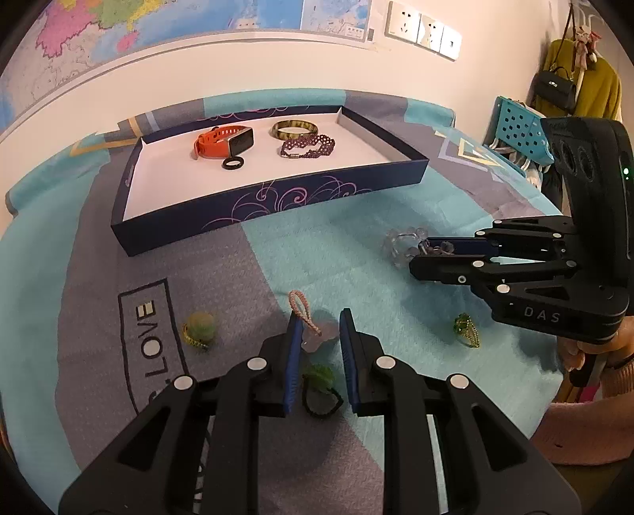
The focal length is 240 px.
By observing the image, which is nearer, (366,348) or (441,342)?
(366,348)

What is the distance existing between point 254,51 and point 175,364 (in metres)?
0.39

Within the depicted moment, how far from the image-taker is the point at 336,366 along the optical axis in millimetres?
109

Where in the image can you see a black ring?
(232, 163)

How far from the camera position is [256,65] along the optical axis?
271 millimetres

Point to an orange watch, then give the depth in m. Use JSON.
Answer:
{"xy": [222, 143], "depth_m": 0.206}

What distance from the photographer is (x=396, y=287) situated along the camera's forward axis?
0.14m

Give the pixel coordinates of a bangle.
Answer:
(295, 128)

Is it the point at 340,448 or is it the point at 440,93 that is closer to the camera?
the point at 340,448

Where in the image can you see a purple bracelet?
(309, 145)

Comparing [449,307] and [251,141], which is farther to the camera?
[251,141]

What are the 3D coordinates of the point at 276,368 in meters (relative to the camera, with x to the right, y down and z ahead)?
(-0.014, 0.037, 0.075)

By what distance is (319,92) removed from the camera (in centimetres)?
33.7

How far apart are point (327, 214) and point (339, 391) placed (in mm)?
124

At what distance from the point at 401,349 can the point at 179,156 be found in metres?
0.27

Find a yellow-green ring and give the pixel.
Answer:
(199, 329)

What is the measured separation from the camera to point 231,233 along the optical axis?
6.26 inches

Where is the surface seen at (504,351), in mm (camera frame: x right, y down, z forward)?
(122, 62, 116)

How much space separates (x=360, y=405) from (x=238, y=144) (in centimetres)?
24.1

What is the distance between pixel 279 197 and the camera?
0.545 feet

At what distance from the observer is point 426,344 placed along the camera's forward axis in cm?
12.1

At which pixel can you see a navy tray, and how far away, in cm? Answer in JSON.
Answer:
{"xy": [277, 201], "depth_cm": 16.9}

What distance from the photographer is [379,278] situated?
147 mm
